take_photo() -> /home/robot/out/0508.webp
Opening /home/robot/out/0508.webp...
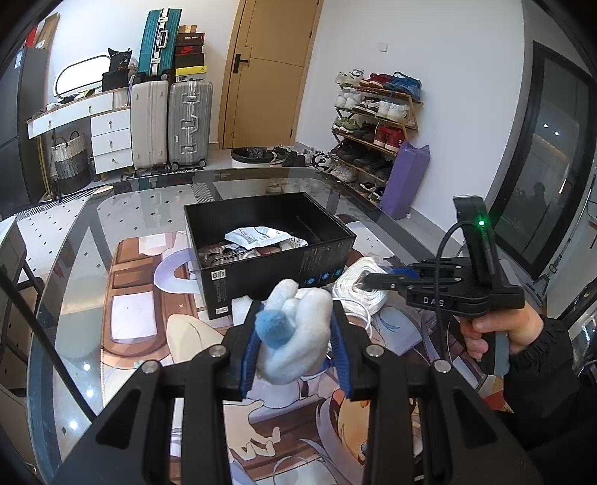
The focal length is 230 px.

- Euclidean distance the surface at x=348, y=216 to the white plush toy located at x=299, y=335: 40 cm
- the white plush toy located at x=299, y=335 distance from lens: 9 cm
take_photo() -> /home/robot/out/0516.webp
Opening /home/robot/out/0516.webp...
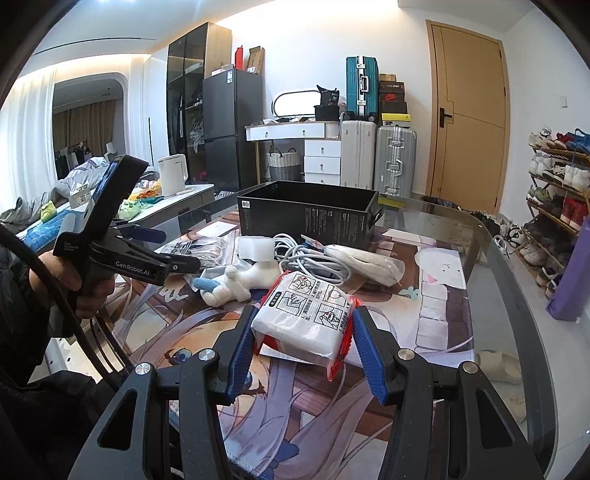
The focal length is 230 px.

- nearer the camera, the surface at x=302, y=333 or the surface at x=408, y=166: the surface at x=302, y=333
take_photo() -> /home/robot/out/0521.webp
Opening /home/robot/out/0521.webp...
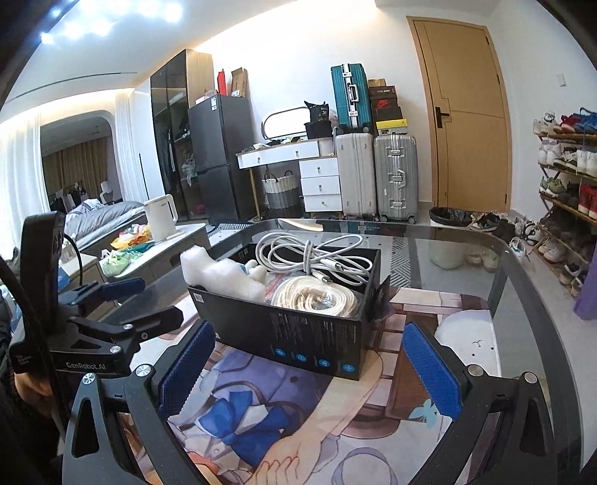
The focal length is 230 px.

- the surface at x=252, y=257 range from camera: 31 cm
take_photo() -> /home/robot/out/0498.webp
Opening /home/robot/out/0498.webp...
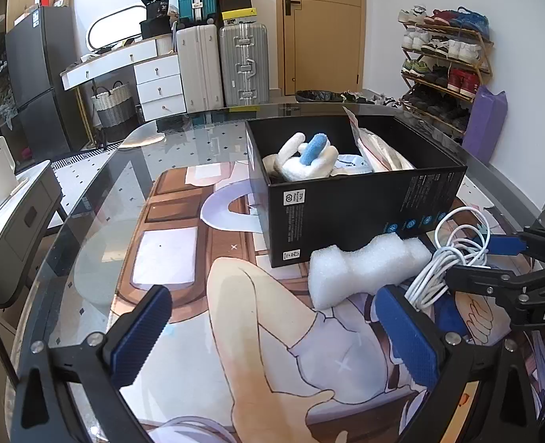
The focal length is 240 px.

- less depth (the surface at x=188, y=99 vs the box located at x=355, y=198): the box located at x=355, y=198
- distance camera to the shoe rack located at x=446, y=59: 94 cm
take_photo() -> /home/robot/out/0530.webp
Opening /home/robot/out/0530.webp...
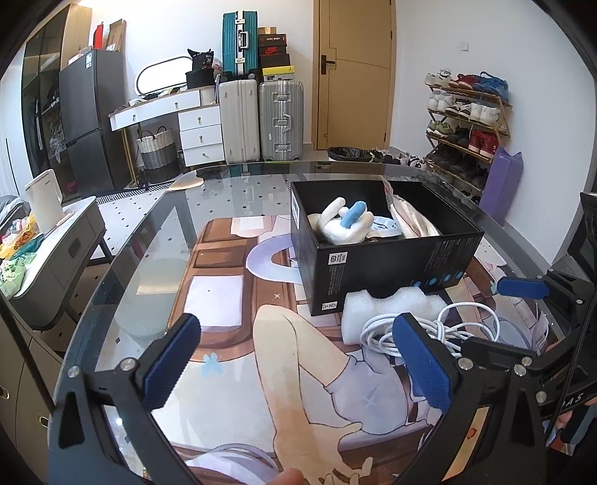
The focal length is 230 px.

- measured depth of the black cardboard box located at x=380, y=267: 16 cm
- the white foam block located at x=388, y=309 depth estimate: 15 cm
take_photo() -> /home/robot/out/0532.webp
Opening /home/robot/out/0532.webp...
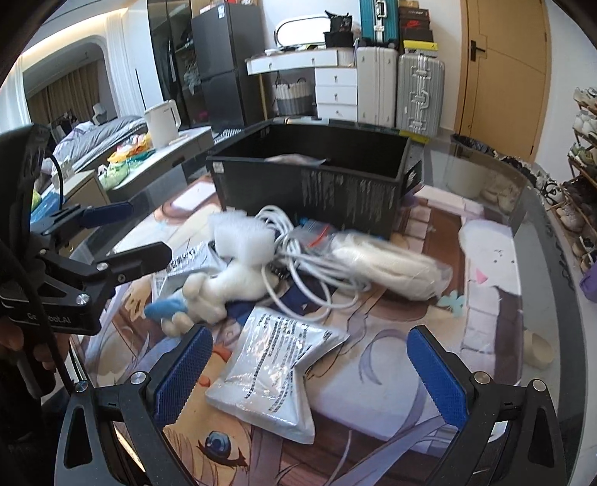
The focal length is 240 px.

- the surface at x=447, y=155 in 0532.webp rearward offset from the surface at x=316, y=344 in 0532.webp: 27 cm
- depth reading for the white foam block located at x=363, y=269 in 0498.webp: 14 cm
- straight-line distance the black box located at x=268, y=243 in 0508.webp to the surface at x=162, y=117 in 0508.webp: 171 cm
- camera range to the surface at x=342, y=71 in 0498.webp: 212 cm
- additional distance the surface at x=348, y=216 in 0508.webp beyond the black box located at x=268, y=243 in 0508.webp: 20 cm
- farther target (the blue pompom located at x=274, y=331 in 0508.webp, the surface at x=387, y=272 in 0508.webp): the surface at x=387, y=272 in 0508.webp
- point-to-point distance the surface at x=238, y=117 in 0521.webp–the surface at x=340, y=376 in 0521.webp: 259 cm
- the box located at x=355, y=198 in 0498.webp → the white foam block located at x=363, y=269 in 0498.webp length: 5 cm
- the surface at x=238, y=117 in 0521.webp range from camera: 204 cm
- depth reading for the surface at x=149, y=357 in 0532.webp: 14 cm
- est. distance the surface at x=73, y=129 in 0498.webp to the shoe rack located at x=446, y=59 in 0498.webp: 280 cm
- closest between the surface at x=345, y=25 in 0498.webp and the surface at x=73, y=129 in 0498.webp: the surface at x=73, y=129 in 0498.webp
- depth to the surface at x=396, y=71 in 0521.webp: 152 cm
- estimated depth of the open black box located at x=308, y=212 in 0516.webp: 26 cm
